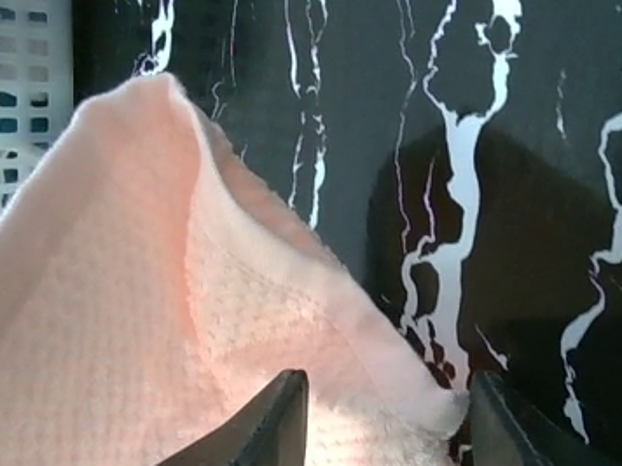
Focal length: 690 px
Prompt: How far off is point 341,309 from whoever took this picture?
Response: 15.3 cm

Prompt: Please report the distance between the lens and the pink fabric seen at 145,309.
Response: 16.2 cm

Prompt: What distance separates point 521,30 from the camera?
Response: 13.5 cm

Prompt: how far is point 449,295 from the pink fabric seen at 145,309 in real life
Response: 7.0 cm

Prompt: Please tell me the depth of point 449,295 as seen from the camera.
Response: 15.4 cm

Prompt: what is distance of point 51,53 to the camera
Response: 30.7 cm

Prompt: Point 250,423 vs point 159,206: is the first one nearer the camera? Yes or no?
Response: yes

